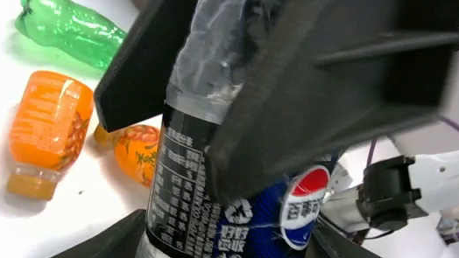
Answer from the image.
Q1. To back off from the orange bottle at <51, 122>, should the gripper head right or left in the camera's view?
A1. Right

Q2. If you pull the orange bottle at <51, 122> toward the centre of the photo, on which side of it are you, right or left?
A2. Right

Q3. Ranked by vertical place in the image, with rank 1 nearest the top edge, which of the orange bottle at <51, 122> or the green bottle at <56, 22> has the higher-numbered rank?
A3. The orange bottle

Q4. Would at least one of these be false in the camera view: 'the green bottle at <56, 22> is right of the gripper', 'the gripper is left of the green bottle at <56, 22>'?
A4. Yes

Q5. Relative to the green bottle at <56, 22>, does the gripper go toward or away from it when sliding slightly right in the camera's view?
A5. Away from

